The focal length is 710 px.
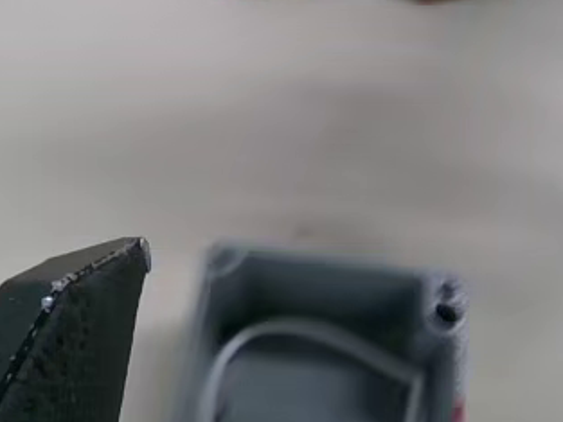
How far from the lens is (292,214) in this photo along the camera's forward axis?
242mm

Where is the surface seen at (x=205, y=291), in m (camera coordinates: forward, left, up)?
(0.202, 0.021, -0.023)

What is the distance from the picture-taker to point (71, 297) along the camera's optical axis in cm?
7.6

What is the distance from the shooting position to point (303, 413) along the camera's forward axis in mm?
200

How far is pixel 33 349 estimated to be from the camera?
0.222ft

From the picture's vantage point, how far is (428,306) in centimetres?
19.4

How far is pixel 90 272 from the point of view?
0.08 metres

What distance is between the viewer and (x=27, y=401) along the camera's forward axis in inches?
2.59

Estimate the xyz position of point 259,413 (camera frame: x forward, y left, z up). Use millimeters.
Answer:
(200, 6, -57)

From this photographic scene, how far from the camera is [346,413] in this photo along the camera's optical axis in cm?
20.0

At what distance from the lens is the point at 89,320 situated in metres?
0.08

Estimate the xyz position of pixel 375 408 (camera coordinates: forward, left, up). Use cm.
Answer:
(20.1, -2.7, -5.6)
